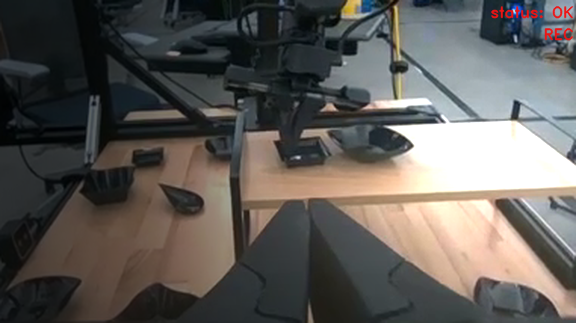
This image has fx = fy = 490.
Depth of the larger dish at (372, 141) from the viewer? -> 61.7 centimeters
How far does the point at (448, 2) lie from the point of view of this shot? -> 576.4 centimeters
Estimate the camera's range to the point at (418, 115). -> 109.0 centimeters
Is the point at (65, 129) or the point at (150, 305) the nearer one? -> The point at (150, 305)
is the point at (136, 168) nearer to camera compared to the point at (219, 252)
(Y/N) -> N
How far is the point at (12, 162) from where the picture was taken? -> 282.1 centimeters
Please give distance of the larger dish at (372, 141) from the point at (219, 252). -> 26.3 centimeters
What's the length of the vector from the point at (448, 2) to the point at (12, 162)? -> 494.0 centimeters
